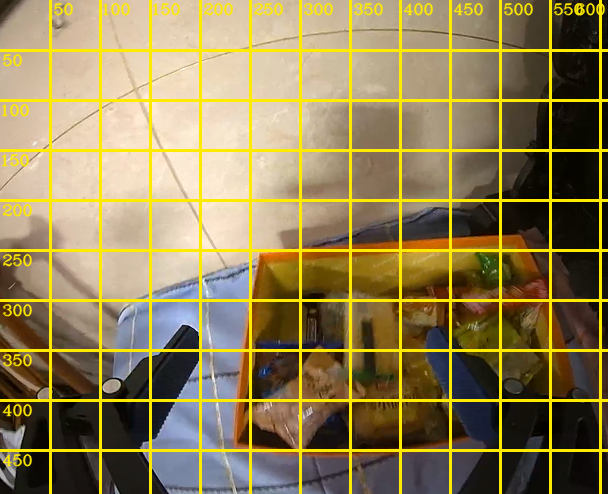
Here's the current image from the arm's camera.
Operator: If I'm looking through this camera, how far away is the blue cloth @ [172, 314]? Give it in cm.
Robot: 40.1
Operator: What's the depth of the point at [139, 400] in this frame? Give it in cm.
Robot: 5.7
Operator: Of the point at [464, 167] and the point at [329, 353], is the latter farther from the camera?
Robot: no
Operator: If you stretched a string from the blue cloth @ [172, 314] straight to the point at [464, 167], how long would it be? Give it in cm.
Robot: 50.6
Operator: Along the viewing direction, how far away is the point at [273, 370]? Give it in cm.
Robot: 23.5
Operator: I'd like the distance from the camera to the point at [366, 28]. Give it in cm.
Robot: 20.3
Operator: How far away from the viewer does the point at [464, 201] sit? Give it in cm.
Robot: 39.4
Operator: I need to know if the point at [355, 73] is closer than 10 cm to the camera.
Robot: no
